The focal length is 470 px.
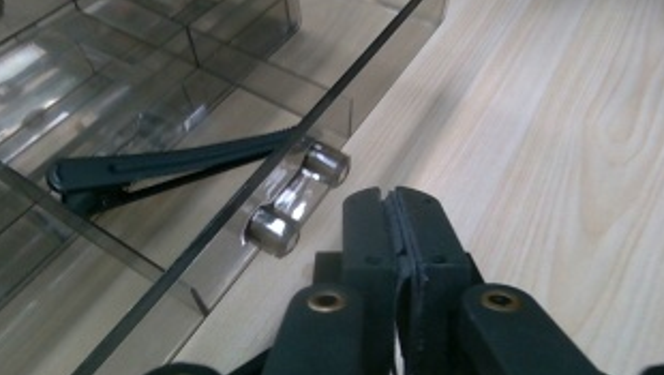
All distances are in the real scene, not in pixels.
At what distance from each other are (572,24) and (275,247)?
0.695ft

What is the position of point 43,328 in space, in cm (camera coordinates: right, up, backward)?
(-9.5, -4.7, -15.4)

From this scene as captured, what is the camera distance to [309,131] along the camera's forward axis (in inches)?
5.01

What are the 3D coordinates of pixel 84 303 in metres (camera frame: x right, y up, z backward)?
(-0.084, -0.039, -0.159)

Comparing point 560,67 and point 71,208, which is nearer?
point 71,208

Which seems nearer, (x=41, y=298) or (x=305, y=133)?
(x=305, y=133)

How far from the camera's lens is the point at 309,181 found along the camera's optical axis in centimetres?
12.5

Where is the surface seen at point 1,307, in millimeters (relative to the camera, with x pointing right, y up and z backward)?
(-112, -41, -158)

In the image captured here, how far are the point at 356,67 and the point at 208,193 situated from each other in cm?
8.1

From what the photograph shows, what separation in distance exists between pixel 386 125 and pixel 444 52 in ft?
0.194

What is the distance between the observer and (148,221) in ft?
0.583

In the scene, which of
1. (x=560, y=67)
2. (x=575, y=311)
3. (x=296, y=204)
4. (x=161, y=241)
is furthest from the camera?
(x=560, y=67)

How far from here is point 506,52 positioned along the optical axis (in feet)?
0.751

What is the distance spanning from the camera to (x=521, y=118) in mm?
201

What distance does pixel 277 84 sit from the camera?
0.728ft

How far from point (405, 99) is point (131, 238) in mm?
129

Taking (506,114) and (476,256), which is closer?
(476,256)

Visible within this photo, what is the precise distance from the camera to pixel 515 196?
17.6cm

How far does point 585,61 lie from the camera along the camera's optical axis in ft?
0.728

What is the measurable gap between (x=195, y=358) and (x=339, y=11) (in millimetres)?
193

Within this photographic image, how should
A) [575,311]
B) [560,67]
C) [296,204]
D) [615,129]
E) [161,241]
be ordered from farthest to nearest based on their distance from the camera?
1. [560,67]
2. [615,129]
3. [161,241]
4. [575,311]
5. [296,204]

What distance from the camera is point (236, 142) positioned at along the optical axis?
148 mm

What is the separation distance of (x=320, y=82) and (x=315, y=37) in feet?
0.119
